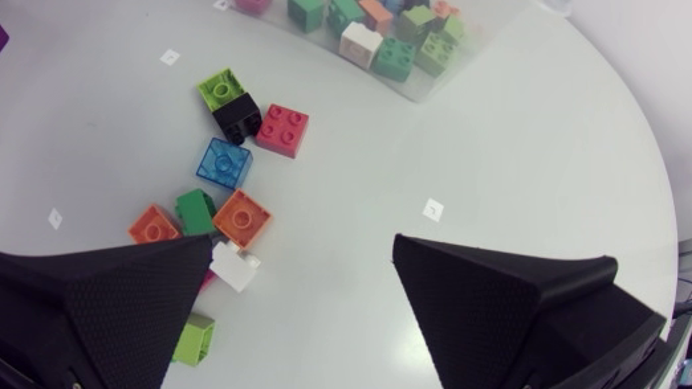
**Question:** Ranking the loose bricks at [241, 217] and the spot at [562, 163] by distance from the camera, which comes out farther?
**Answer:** Looks like the spot at [562, 163].

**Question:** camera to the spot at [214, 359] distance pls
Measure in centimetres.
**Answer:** It's about 19.3 centimetres away.

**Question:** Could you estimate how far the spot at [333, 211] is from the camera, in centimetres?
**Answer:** 23.1 centimetres, roughly.

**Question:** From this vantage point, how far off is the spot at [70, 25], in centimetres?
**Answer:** 21.9 centimetres, roughly.

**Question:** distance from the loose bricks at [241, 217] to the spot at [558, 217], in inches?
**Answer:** Somewhere around 12.3 inches.

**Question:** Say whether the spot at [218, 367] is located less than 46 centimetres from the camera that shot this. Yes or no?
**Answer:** Yes

